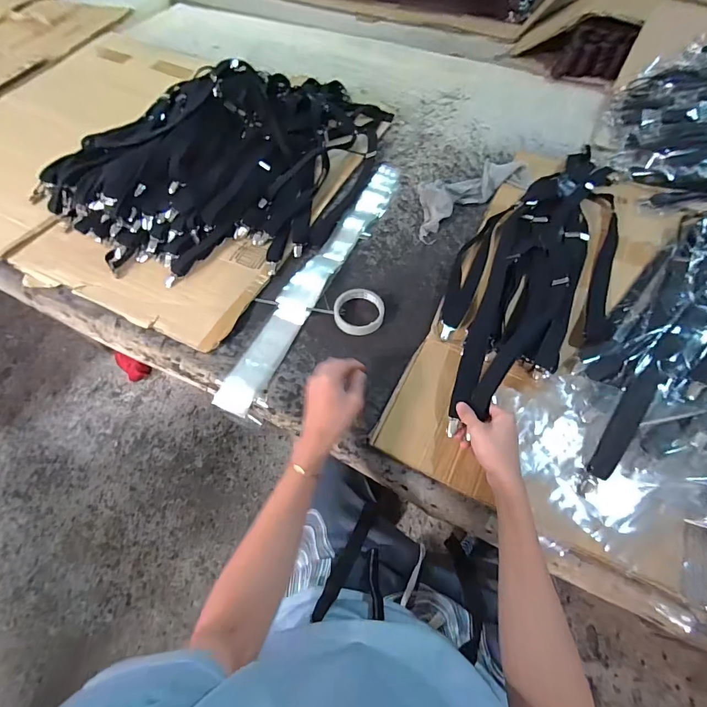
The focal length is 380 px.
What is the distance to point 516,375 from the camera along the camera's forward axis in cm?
60.8

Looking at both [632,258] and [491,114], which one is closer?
[632,258]

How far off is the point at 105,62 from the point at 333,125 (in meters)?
0.85

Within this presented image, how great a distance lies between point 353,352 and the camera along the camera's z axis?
2.154 feet

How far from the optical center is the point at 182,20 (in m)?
1.36

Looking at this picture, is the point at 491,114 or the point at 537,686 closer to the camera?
the point at 537,686

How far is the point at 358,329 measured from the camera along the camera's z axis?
0.67 meters

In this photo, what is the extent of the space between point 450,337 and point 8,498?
1649mm

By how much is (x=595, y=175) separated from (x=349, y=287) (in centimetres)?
64.2

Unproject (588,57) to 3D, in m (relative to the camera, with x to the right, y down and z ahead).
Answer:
(0.639, -0.805, 1.037)

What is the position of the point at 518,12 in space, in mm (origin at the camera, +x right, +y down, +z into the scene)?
(563, -1162, 1301)

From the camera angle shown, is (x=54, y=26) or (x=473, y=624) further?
(x=54, y=26)

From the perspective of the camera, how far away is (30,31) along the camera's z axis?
1.37 m

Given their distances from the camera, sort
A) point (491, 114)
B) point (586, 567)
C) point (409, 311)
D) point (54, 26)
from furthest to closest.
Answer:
point (54, 26) > point (491, 114) > point (409, 311) > point (586, 567)

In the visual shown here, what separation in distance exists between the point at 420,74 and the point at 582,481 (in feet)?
3.88

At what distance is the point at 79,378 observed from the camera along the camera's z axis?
5.168 feet

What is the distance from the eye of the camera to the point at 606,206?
76.8 centimetres

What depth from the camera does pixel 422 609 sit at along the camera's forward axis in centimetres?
54.3

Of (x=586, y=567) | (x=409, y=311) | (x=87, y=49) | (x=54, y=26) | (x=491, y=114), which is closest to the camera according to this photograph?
(x=586, y=567)

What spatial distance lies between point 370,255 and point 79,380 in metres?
1.45

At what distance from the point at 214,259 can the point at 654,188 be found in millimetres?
925

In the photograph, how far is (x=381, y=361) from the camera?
64.4 cm

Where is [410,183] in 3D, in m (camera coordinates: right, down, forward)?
(0.132, -0.393, 0.881)
